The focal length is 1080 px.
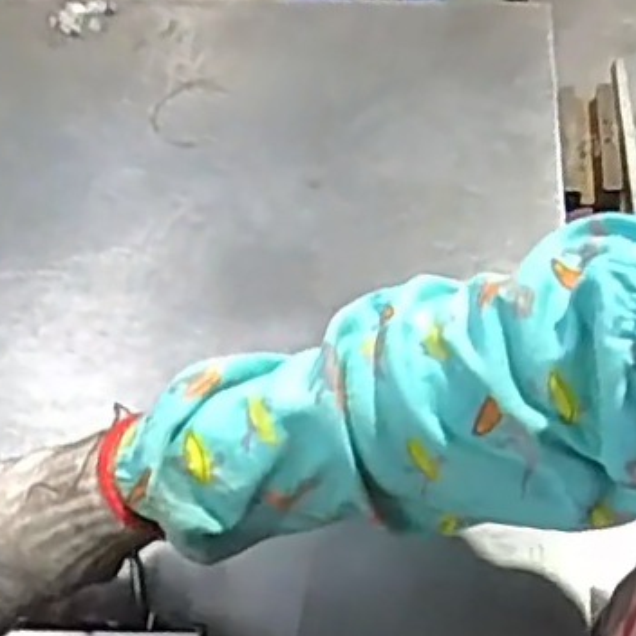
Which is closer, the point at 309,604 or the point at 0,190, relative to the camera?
the point at 309,604

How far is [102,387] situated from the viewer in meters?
0.62

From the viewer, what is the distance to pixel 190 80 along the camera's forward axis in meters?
0.78

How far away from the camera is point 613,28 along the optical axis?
98.8 cm

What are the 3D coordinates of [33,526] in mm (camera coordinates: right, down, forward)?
(-116, 86, 454)

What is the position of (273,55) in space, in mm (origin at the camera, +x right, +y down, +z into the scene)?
(-30, -182, 763)

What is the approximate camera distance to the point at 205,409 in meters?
0.45

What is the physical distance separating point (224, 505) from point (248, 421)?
0.116 feet

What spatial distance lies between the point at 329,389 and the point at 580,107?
513 millimetres

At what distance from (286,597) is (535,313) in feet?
0.70

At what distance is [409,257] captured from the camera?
2.164 feet

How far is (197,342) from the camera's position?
0.64 m

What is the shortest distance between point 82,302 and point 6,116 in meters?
0.18

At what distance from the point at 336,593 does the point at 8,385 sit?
230 millimetres

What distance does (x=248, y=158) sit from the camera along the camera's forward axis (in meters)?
0.72

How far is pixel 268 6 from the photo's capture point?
81.0cm

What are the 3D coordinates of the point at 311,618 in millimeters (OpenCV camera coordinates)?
(-3, 147, 525)

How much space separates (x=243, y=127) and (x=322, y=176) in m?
0.07

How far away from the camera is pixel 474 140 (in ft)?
2.35
